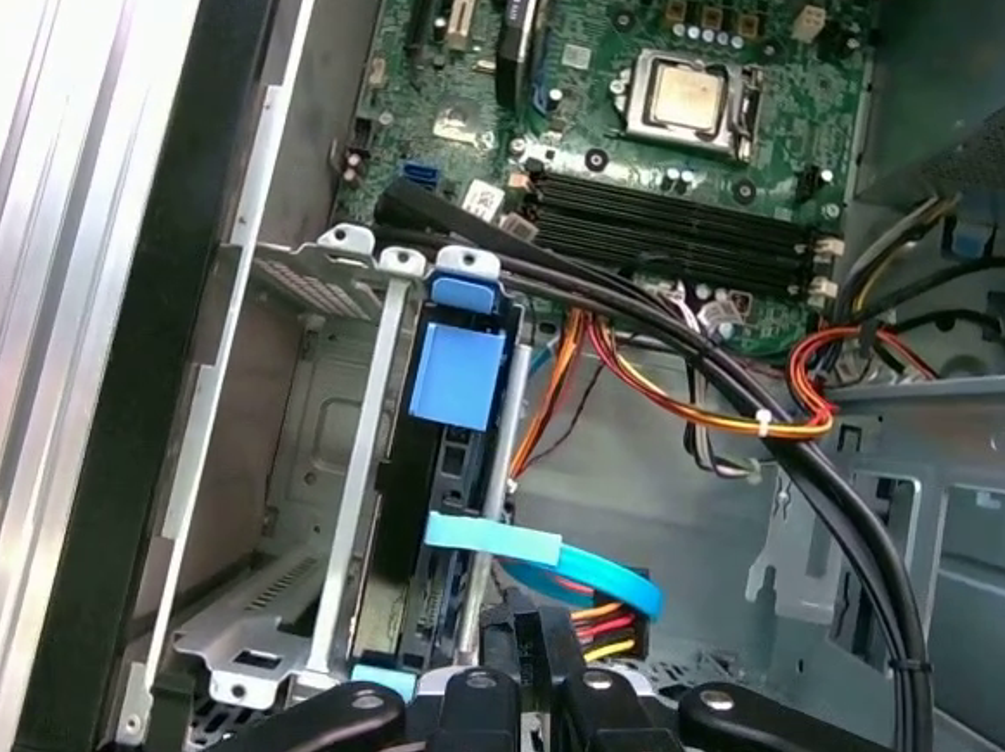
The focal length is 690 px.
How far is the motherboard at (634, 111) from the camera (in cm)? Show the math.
Real size ≈ 24.5 cm
Edges: (372, 58), (853, 156)
Size in pixels = √((853 - 372)² + (156 - 58)²) = 491 px
Depth = focal length · real size / size in pixels = 690 · 24.5 / 491 = 34.4 cm
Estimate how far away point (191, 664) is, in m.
0.173
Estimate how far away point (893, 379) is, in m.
0.333
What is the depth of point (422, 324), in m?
0.190
